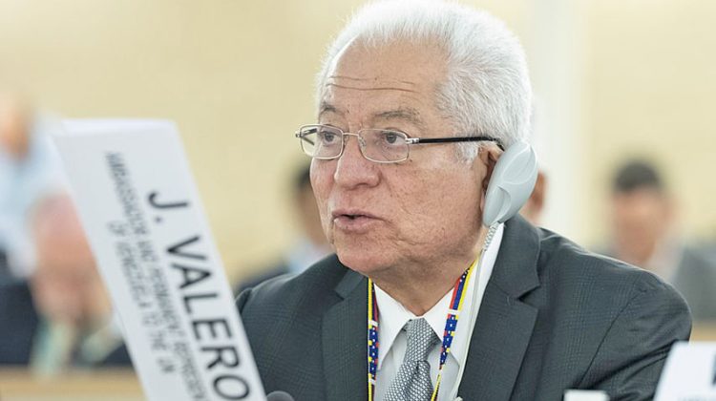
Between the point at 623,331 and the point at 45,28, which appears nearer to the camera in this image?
the point at 623,331

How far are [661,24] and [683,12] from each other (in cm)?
16

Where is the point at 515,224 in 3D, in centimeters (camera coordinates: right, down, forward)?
(32, 5, 504)

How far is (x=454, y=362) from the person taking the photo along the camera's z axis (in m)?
4.70

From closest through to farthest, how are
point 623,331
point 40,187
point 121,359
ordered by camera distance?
point 623,331 → point 121,359 → point 40,187

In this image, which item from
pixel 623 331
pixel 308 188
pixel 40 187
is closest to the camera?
pixel 623 331

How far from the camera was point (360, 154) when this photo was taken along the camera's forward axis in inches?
180

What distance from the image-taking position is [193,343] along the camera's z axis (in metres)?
3.23

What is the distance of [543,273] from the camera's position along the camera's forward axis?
15.8 feet

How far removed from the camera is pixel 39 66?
1691cm

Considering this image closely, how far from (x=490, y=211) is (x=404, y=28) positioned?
0.37 meters

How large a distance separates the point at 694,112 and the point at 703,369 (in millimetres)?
13113

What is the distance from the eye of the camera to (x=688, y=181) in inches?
637

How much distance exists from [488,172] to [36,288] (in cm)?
663

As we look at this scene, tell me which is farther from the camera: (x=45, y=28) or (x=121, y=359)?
(x=45, y=28)

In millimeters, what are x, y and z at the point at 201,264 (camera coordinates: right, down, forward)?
(-196, 81, 3152)

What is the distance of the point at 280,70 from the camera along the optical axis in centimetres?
1689

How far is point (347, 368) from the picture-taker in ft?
15.9

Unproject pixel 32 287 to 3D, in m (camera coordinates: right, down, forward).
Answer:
(-1.46, 0.39, 11.30)

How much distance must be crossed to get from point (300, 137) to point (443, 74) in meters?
0.50

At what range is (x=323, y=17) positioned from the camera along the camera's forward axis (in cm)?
1683

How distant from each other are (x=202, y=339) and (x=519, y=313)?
4.96 feet

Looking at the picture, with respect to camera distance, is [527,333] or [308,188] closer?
[527,333]
